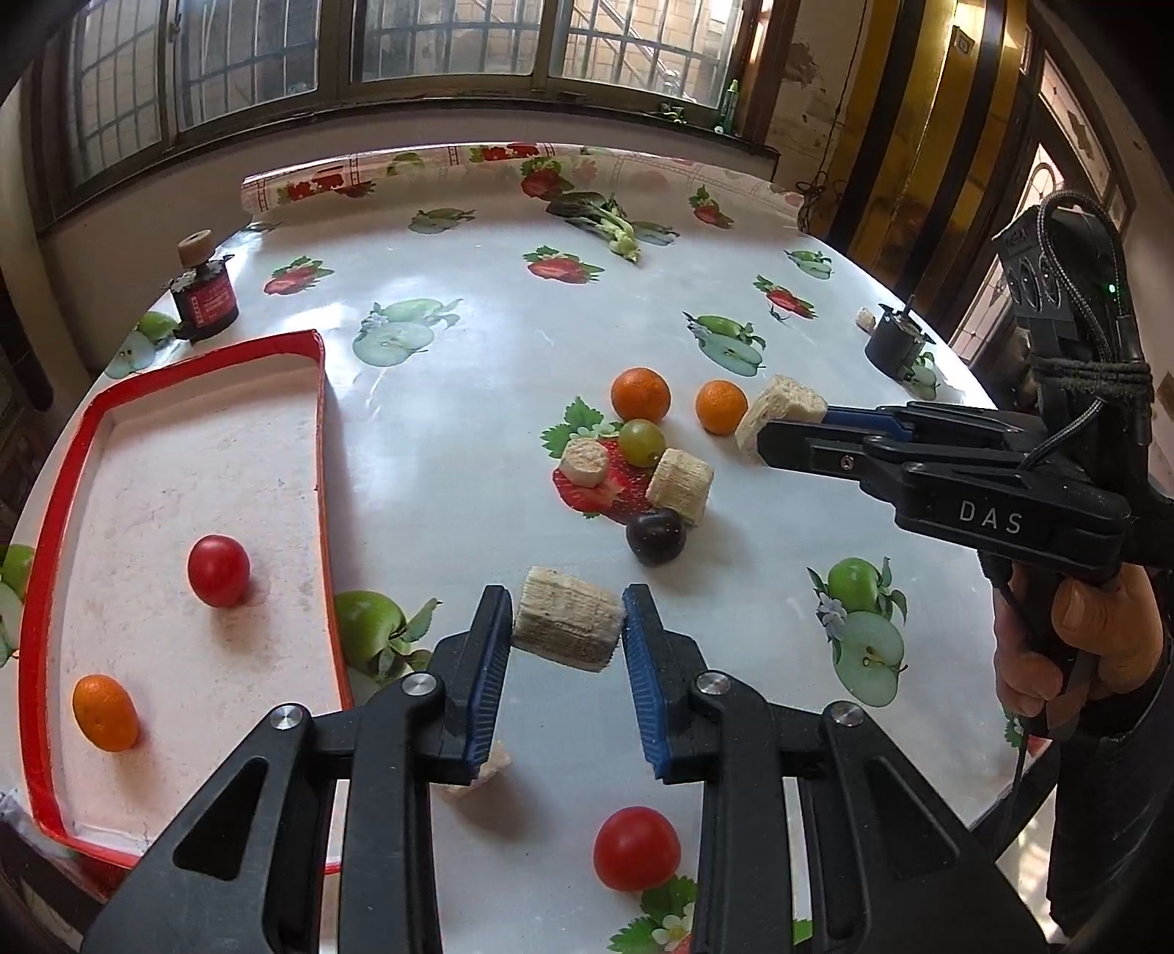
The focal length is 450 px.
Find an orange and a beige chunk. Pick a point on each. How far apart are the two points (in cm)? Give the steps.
Orange: at (719, 405), depth ≈ 26.3 cm
Beige chunk: at (682, 478), depth ≈ 21.0 cm
Difference across the image ≈ 6.0 cm
Depth difference = 26.3 - 21.0 = 5.3 cm
Straight-line distance = sqrt(difference across the image^2 + depth difference^2) = sqrt(6.0^2 + 5.3^2) = 8.0 cm
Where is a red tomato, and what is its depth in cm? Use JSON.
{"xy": [637, 849], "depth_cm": 11.2}
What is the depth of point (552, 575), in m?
0.118
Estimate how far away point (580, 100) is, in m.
0.936
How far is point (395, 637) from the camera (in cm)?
17.6
